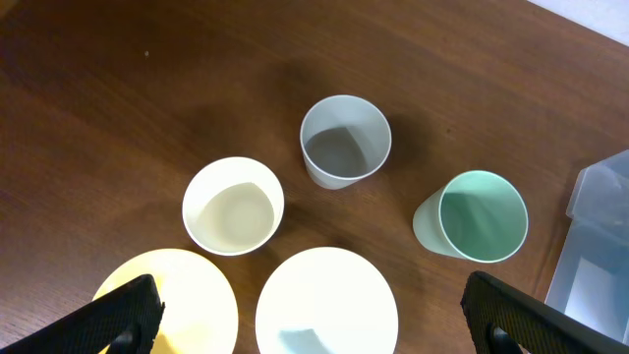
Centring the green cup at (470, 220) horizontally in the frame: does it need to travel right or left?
left
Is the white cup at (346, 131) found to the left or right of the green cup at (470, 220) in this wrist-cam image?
left
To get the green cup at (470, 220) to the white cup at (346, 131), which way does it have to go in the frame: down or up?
up
